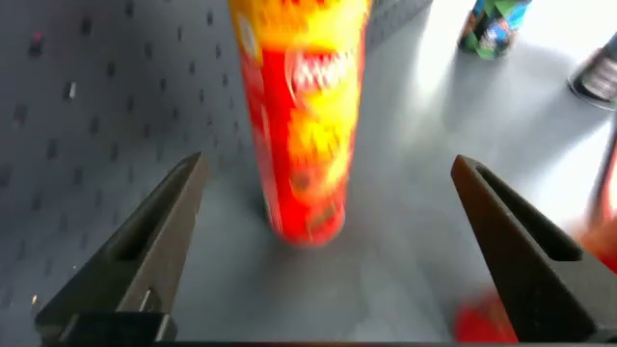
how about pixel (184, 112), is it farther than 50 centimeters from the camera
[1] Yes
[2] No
2
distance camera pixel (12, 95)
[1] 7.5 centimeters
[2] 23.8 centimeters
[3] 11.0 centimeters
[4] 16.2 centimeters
4
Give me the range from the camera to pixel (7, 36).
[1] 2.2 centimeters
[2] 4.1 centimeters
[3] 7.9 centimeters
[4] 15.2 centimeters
4
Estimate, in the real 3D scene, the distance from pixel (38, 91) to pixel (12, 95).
1.1 centimeters
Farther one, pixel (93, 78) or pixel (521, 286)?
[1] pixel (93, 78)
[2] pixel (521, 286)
1
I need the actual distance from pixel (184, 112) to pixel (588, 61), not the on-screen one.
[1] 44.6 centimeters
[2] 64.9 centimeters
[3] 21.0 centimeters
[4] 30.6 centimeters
1
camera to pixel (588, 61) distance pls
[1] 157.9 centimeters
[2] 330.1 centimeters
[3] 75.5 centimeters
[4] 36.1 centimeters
4
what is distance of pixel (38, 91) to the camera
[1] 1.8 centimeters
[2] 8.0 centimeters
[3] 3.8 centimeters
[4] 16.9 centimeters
4
